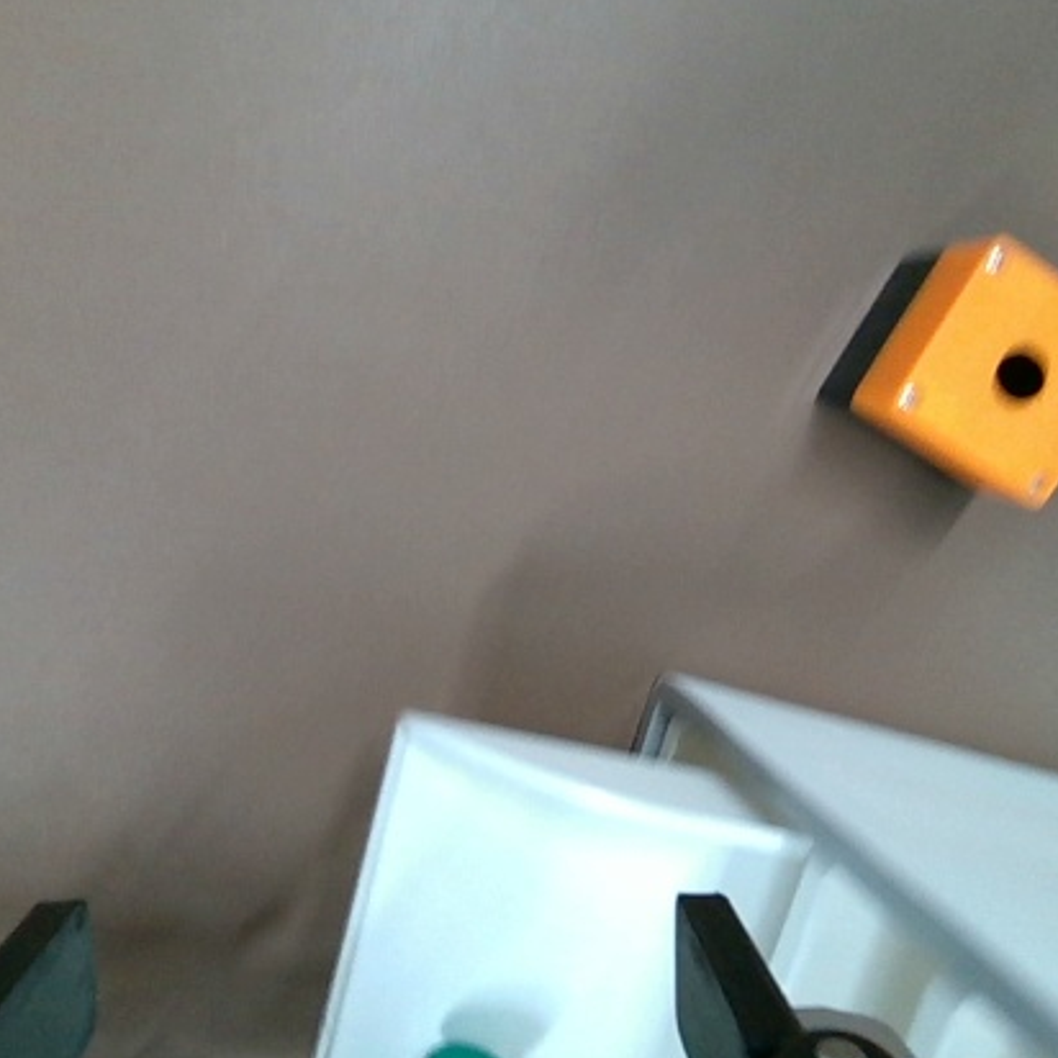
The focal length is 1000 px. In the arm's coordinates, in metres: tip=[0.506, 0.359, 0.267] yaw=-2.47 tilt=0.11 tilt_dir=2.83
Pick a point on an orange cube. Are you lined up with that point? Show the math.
Orange cube: pixel (1000, 368)
Where the gripper would land: (378, 566)
Error right in the image ≈ 0.242 m
Error up in the image ≈ 0.081 m
Image right, in the arm's axes = (cos(yaw), sin(yaw)) = (cos(-2.47), sin(-2.47)) = (-0.783, -0.622)
Image up, in the arm's axes = (-sin(yaw), cos(yaw)) = (0.622, -0.783)
Move = error right × image right + error up × image up = 0.242 × (-0.783, -0.622) + 0.081 × (0.622, -0.783) = (-0.139, -0.214) m
New position = tip + move = (0.506, 0.359) + (-0.139, -0.214) = (0.367, 0.145) m
Length of the move = √((-0.139)² + (-0.214)²) = 0.255 m
Lined up (within 0.02 m)? 0.255 ≥ 0.02, so no
